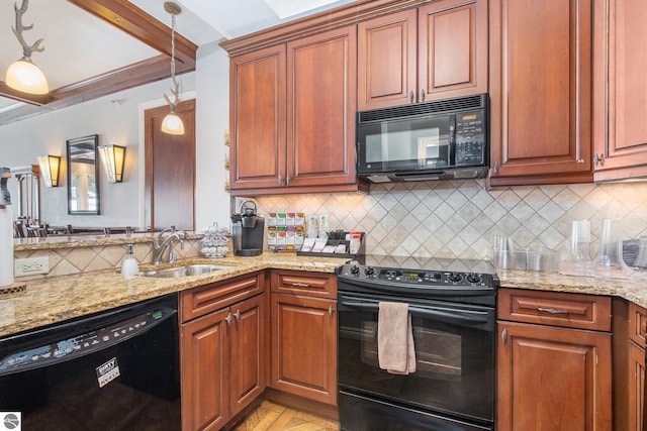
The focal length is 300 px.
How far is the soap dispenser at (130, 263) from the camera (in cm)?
152.1
